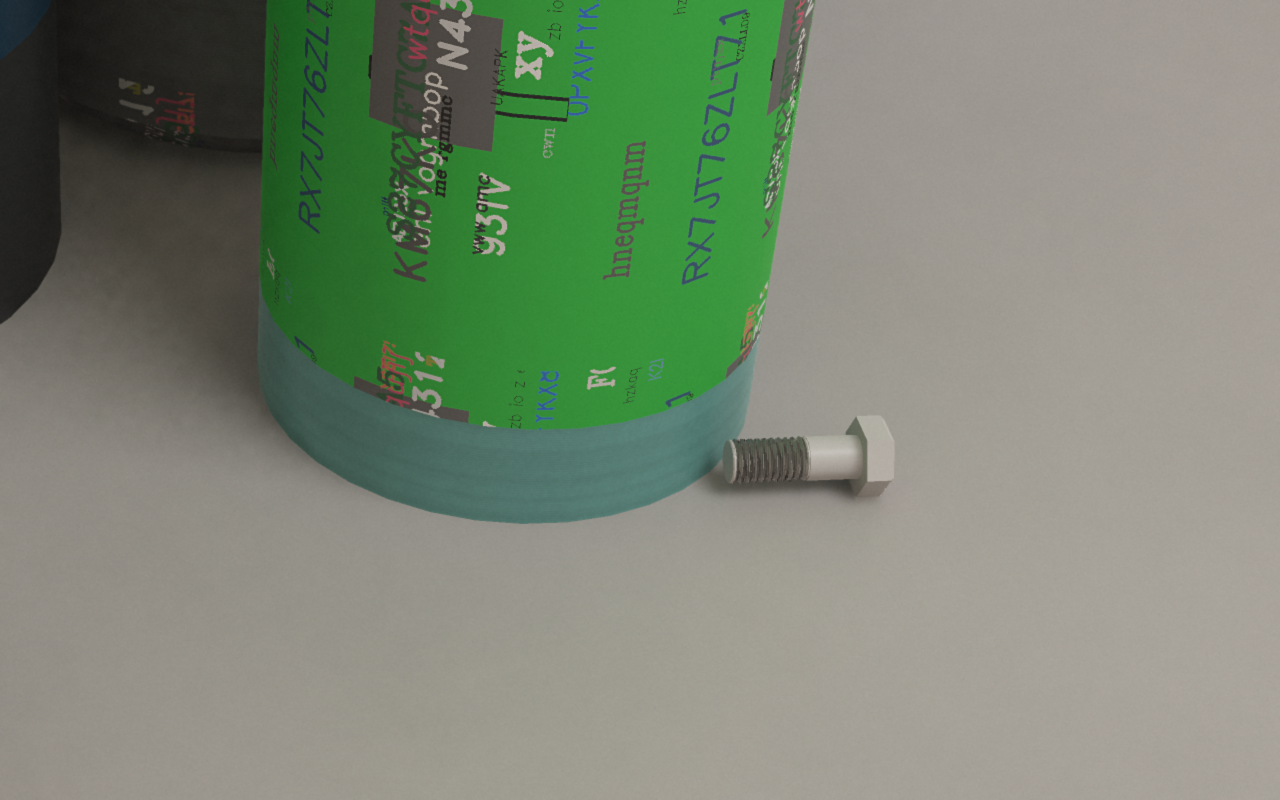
Q1. Compare the surface at 461,420 with the surface at 830,196: which one is closer to the camera?
A1. That would be the surface at 461,420.

Q2. Say the depth of the bolt @ 818,457.
A2. 339 millimeters or so.

Q3. Quick check: how far is the surface at 832,575 from the bolt @ 818,457?
A3. I'd say 17 millimeters.

Q4. From this vantage point, how far off is the surface at 814,15?
A4. Estimated at 458 millimeters.

Q5. So how far away from us is the surface at 832,575 in this picture?
A5. 329 millimeters or so.

Q6. Which is closest to the camera between the surface at 697,124 and the surface at 800,162?
A6. That would be the surface at 697,124.

